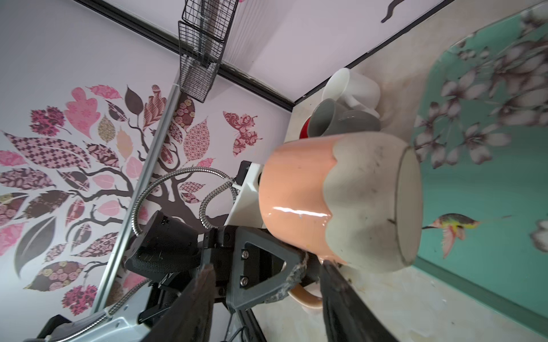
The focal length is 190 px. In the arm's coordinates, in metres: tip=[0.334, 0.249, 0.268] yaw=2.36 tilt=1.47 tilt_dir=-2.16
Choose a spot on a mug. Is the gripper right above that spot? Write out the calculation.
Mug: pixel (341, 190)
Where the gripper would land: (522, 341)
Gap right in the picture ≈ 0.039 m (measured in the arm's xy plane; from this camera angle, the point appears left of the landing spot)
Gap up in the picture ≈ 0.032 m
Picture right, in the arm's axes = (cos(yaw), sin(yaw)) = (cos(2.36), sin(2.36)) = (-0.710, 0.704)
Picture up, in the arm's axes = (-sin(yaw), cos(yaw)) = (-0.704, -0.710)
Move = gap right * picture right + gap up * picture up = 0.039 * (-0.710, 0.704) + 0.032 * (-0.704, -0.710) = (-0.050, 0.005) m
New position = tip + move = (0.334, 0.249) + (-0.050, 0.005) = (0.284, 0.254) m
Distance to move = sqrt((-0.050)^2 + 0.005^2) = 0.050 m
Lined up (within 0.02 m)? 0.050 >= 0.02, so no
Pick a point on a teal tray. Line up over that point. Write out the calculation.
Teal tray: pixel (480, 134)
Where the gripper would land: (522, 341)
Gap right in the picture ≈ 0.103 m (measured in the arm's xy plane; from this camera angle, the point appears left of the landing spot)
Gap up in the picture ≈ 0.166 m
Picture right, in the arm's axes = (cos(yaw), sin(yaw)) = (cos(2.36), sin(2.36)) = (-0.710, 0.704)
Picture up, in the arm's axes = (-sin(yaw), cos(yaw)) = (-0.704, -0.710)
Move = gap right * picture right + gap up * picture up = 0.103 * (-0.710, 0.704) + 0.166 * (-0.704, -0.710) = (-0.190, -0.045) m
New position = tip + move = (0.334, 0.249) + (-0.190, -0.045) = (0.144, 0.204) m
Distance to move = sqrt((-0.190)^2 + (-0.045)^2) = 0.195 m
Lined up before the move (within 0.02 m)? 0.195 >= 0.02, so no
